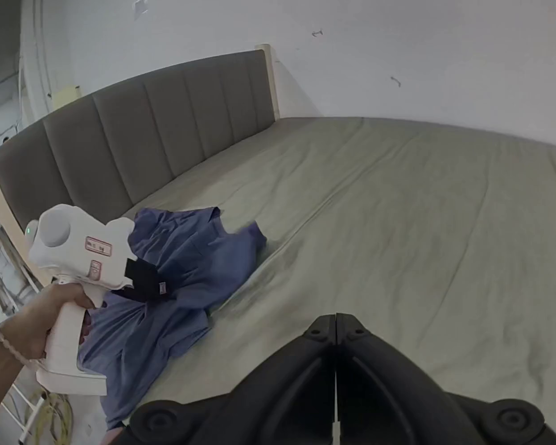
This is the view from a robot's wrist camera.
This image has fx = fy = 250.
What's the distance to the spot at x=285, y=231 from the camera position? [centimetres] About 45.1 cm from the camera.
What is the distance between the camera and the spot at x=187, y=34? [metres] Close to 1.225 m.
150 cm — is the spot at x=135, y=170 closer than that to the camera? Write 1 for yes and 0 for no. 1
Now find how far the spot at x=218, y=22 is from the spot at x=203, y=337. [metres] Approximately 1.459 m.
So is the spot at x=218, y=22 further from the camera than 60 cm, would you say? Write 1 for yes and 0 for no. 1
